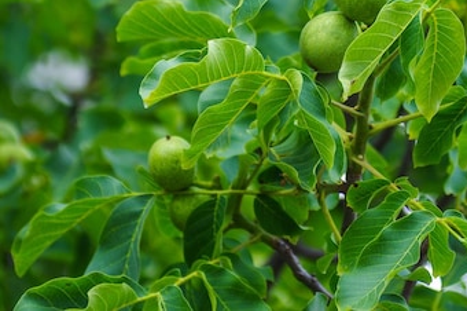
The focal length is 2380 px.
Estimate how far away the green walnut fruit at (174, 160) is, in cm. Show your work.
Endpoints: (171, 135), (171, 192)
True size ~ 4.1 cm
Size in the image = 192 - 135 = 57 px
Depth = focal length * true size / size in the image = 2380 * 4.1 / 57 = 171.2 cm
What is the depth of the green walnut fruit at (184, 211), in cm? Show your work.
Endpoints: (206, 196), (179, 230)
True size ~ 3.1 cm
Size in the image = sqrt((206 - 179)**2 + (230 - 196)**2) = 43 px
Depth = focal length * true size / size in the image = 2380 * 3.1 / 43 = 171.6 cm
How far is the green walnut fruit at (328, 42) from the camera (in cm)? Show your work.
Endpoints: (340, 12), (311, 68)
True size ~ 4.4 cm
Size in the image = sqrt((340 - 311)**2 + (68 - 12)**2) = 63 px
Depth = focal length * true size / size in the image = 2380 * 4.4 / 63 = 166.2 cm
